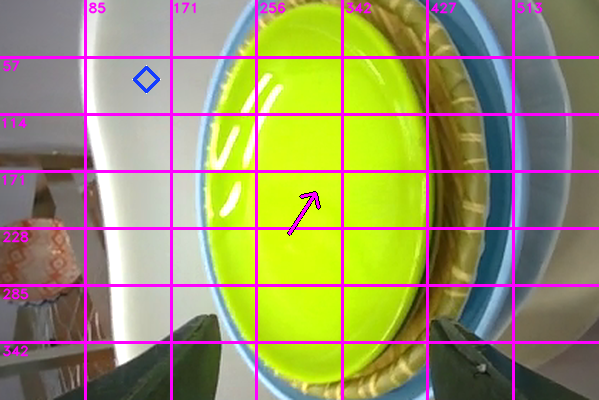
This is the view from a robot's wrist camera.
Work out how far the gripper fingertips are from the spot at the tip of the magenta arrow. About 9.3 cm straight-line.
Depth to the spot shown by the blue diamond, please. Roughly 33.0 cm.
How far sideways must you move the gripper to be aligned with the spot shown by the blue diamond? Roughly 10.5 cm to the left.
